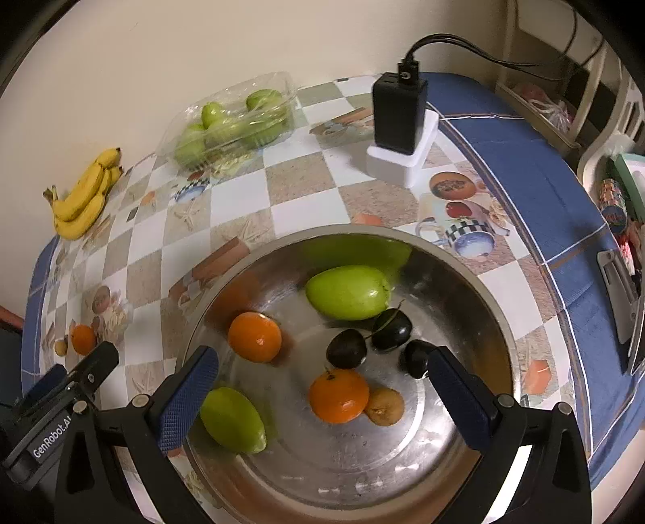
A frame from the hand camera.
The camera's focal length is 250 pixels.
Prompt: For this image, determine the depth of the surface at (168, 115). Report lengths in cm. A rough figure will do. Say it as you would aloud.
Response: thirty centimetres

Prompt: The surface at (121, 319) — depth? Report lengths in cm. A rough figure will do. Say it as you would aloud.
Response: twenty-one centimetres

Prompt: Need the closer of the surface at (477, 156) and the surface at (231, 317) to the camera.
Response: the surface at (231, 317)

Prompt: How far is the surface at (243, 302) from me, looking through this camera? Report lengths in cm. A rough figure will do. Say it as you would aloud.
Response: eighteen centimetres

Prompt: Under 28 centimetres from the camera, the surface at (281, 333)?
Response: yes

Prompt: depth from camera for the surface at (321, 109)
Report lengths in cm. A rough figure will do. Say it as you would aloud.
Response: twenty-nine centimetres

Prompt: Not the pixel distance, the real one: how far is the surface at (281, 333) from the surface at (121, 319)? Report lengths in cm. A rough figure will do. Say it as you would aloud.
Response: twenty centimetres

